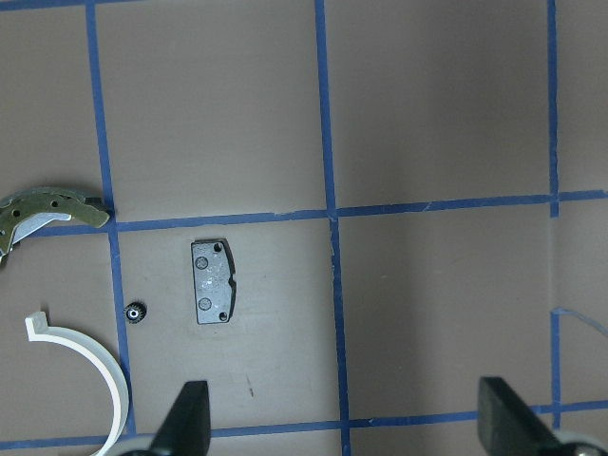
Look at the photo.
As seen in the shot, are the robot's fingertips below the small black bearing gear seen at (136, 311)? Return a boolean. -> true
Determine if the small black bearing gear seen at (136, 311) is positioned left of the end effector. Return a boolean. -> true
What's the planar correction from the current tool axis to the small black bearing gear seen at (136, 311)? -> 200 millimetres left; 67 millimetres down
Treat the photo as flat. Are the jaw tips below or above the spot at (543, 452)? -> above
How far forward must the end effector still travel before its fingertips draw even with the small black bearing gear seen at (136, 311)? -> 313 millimetres
